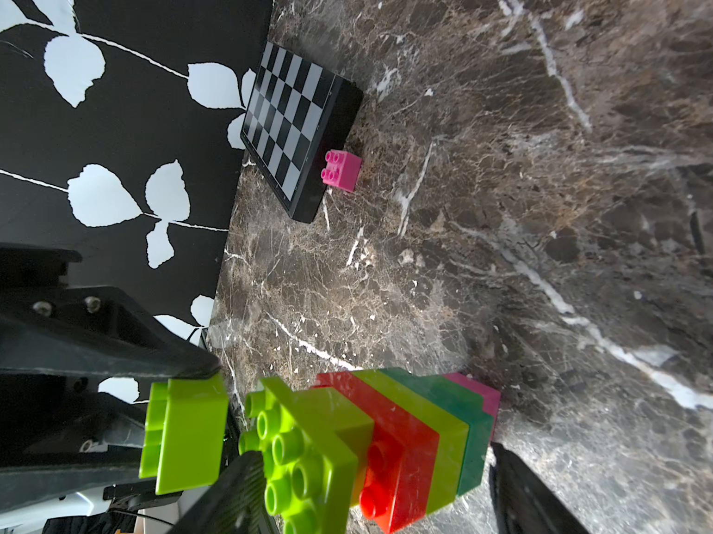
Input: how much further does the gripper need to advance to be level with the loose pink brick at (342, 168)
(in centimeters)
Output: 24.9
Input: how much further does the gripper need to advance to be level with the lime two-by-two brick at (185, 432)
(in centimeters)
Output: 1.3
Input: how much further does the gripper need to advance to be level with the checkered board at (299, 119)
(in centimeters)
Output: 33.2
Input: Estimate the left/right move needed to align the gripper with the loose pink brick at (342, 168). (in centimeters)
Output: left: 3.3
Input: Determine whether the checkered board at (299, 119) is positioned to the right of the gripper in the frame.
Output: nope
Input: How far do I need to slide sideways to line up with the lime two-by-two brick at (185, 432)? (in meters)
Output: left: 0.068
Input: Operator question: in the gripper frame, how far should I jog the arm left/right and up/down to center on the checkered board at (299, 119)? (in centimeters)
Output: left: 8.9, then up: 8.8
